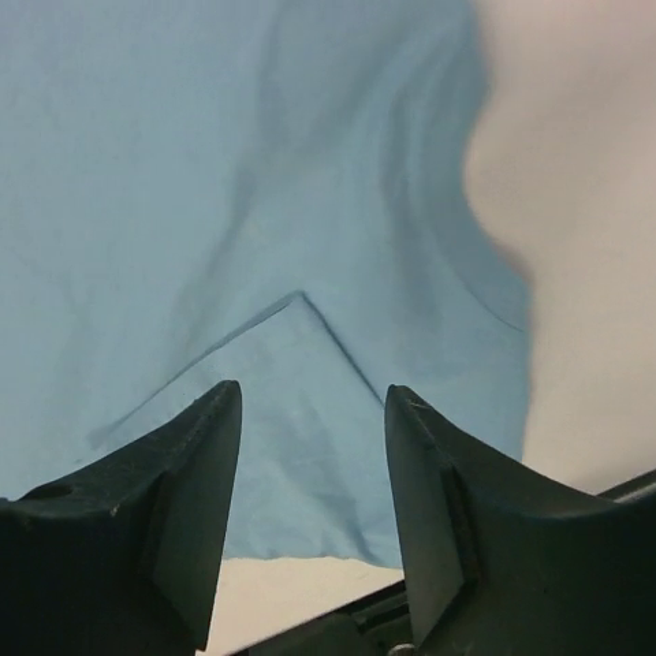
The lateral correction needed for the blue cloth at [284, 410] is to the left.
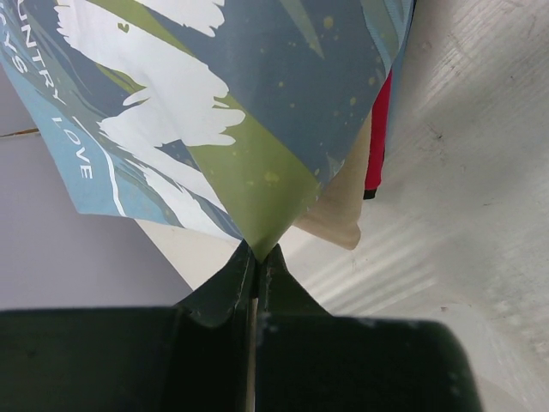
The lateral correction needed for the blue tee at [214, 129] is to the left.
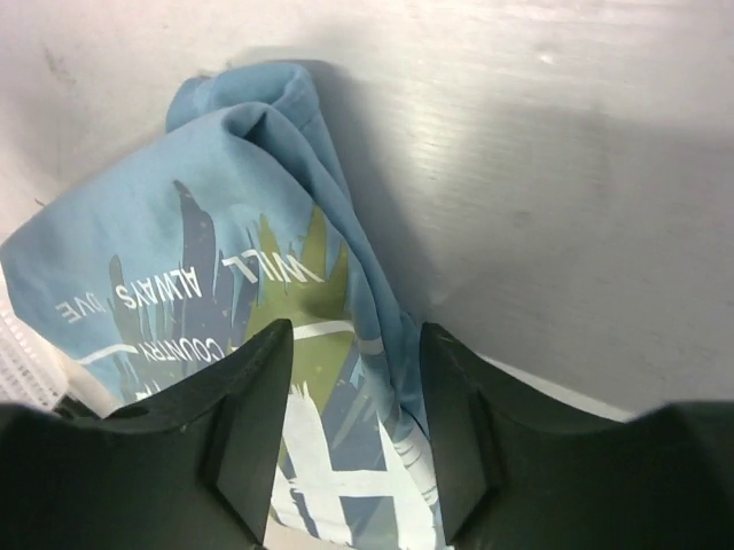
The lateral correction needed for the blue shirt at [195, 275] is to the left.
